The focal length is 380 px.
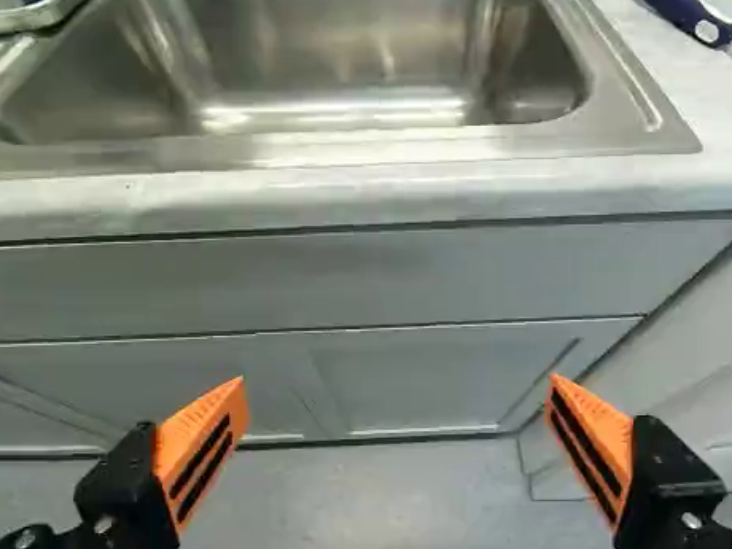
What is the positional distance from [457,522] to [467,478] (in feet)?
0.339

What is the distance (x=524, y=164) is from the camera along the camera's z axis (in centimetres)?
26.6

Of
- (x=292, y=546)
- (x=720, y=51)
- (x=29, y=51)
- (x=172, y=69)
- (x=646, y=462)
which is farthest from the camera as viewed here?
(x=292, y=546)

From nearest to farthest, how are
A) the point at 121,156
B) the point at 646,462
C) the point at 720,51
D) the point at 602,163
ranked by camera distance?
the point at 646,462
the point at 602,163
the point at 121,156
the point at 720,51

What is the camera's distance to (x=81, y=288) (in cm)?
35.9

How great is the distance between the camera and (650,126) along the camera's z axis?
281 millimetres

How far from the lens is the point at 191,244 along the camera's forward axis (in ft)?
1.006

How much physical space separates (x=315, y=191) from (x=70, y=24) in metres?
0.400

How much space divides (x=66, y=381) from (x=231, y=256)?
428 mm

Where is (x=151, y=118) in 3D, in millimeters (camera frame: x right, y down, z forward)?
(-272, -198, 518)

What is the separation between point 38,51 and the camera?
41.1 cm

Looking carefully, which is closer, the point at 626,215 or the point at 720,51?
the point at 626,215

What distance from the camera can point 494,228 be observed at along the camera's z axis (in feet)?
0.959

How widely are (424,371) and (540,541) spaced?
636 millimetres

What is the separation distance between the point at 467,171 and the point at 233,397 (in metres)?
0.206

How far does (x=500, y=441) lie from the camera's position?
0.957 meters

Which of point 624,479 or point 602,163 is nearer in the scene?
point 624,479

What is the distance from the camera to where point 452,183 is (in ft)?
0.871

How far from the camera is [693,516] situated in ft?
0.316

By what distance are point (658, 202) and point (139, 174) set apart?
1.239ft

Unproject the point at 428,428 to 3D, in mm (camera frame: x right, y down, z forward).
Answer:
(144, 358, 852)

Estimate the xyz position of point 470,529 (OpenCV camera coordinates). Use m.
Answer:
(0.245, 0.604, 0.845)
